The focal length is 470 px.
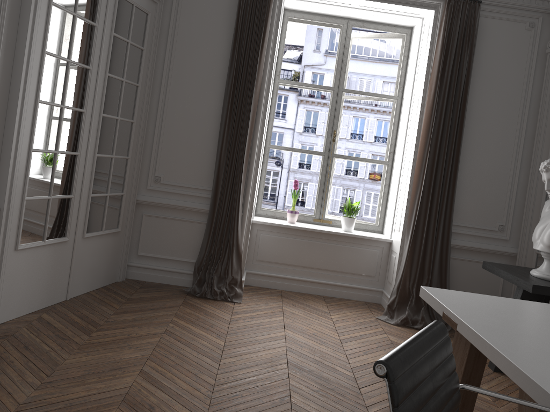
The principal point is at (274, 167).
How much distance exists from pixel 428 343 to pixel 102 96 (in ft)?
10.9

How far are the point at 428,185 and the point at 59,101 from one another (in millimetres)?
3252

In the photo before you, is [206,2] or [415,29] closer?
[206,2]

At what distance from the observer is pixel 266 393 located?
2727 mm

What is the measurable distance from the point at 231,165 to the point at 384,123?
14.1 feet

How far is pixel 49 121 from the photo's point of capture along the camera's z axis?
3322 millimetres

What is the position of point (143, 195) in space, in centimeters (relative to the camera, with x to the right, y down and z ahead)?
(-128, 27, 462)

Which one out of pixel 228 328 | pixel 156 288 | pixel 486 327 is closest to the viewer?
pixel 486 327

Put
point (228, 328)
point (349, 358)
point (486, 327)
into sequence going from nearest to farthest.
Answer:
point (486, 327) → point (349, 358) → point (228, 328)

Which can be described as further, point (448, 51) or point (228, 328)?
point (448, 51)

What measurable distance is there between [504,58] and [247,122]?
8.48ft

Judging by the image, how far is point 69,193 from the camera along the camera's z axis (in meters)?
3.63

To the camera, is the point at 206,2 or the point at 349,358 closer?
the point at 349,358

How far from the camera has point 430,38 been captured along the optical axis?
4626 mm

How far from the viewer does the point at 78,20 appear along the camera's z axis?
346cm

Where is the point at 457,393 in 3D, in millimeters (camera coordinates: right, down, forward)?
(530, 658, 1380)

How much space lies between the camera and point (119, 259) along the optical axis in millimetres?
4435

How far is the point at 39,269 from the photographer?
3.43m

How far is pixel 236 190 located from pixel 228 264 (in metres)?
0.71

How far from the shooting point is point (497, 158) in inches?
183

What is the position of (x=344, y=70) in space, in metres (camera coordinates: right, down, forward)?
(0.77, -1.08, 5.27)

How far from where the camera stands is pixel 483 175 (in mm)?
4652

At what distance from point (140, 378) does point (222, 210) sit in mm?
2012
